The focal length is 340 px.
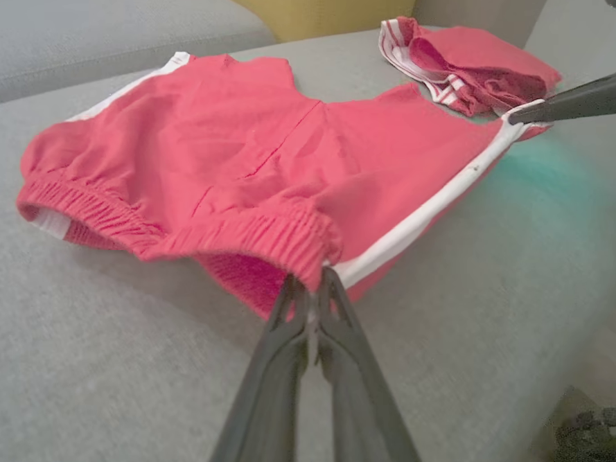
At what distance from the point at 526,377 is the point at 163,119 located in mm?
307

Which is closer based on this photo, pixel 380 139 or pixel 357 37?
pixel 380 139

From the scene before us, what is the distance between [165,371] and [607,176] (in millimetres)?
441

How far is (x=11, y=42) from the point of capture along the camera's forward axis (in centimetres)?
46.4

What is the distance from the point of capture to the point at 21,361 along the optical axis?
0.15 metres

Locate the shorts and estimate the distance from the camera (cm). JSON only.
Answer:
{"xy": [254, 157], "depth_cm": 24.8}

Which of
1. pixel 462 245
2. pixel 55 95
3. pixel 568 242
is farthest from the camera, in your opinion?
pixel 55 95

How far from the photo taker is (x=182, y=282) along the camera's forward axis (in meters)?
0.19

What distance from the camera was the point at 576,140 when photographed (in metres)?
0.37

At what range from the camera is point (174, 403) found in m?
0.15

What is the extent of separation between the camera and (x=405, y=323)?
0.653 ft

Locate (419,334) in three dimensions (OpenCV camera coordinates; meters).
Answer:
(0.066, 0.061, 0.197)

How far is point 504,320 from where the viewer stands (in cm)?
21.7

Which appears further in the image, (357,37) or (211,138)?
(357,37)

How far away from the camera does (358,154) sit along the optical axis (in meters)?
0.27

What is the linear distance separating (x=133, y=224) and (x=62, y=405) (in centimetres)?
8.8

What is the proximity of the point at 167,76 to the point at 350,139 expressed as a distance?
179 millimetres

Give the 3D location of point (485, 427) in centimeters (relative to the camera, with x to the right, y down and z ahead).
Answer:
(9.9, 10.9, 17.9)
